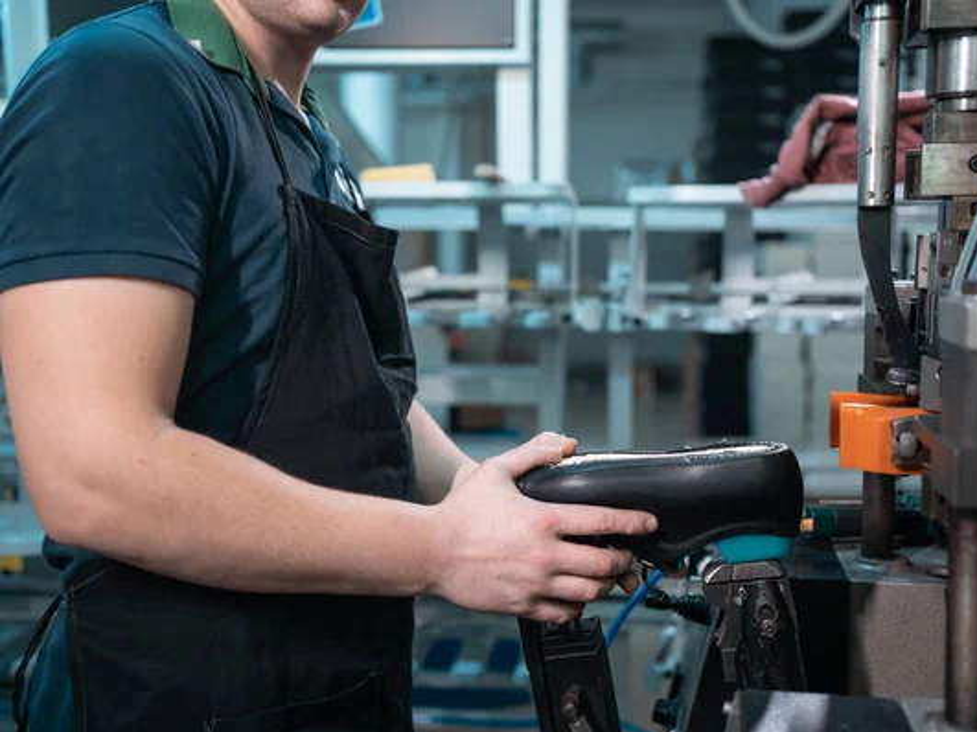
Need depth of the metal clamp at x=755, y=626 from the camera. Tell me briefly.
In this image, the depth of the metal clamp at x=755, y=626 is roughly 125 centimeters.
How wide is the orange machine part where the fingers would close on it? Tell me briefly.
Edge to edge, the orange machine part spans 9 centimeters.
From this photo, how wide is the metal clamp at x=755, y=626? Tell me briefly.
For the metal clamp at x=755, y=626, the width is 7 centimeters.
In the real world, how wide is the black rubber hose? Tell me briefly.
For the black rubber hose, the width is 2 centimeters.
What's the physical length of the black leather shoe upper? Tell me briefly.
In real life, the black leather shoe upper is about 24 centimeters long.
What's the black leather shoe upper's width? Tell me briefly.
Width-wise, the black leather shoe upper comes in at 10 centimeters.
